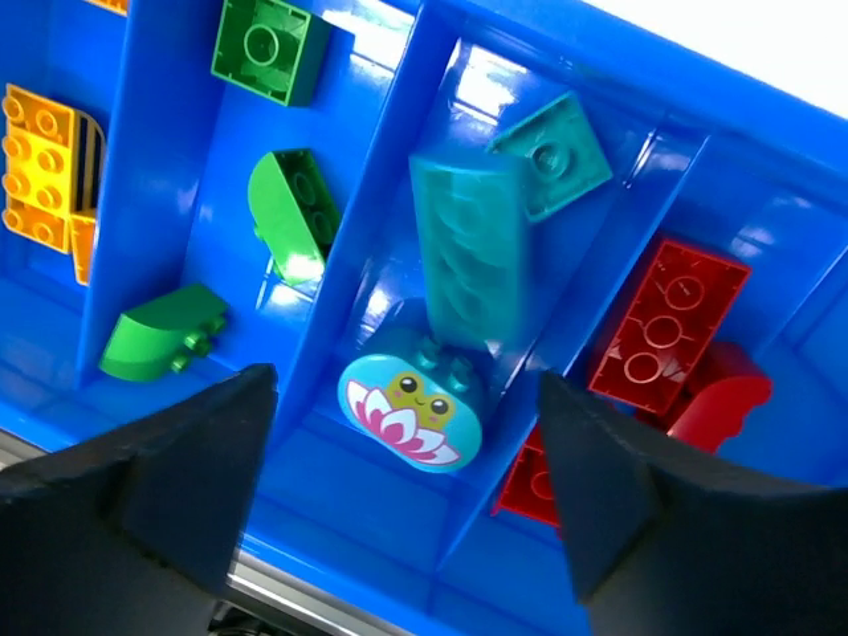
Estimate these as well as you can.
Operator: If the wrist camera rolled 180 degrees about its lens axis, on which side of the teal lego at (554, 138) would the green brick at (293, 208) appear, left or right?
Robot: right
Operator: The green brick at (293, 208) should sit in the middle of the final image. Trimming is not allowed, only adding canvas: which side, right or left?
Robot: left
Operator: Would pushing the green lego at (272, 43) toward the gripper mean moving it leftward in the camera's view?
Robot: no
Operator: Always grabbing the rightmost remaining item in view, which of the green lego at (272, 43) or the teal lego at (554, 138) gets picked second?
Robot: the green lego
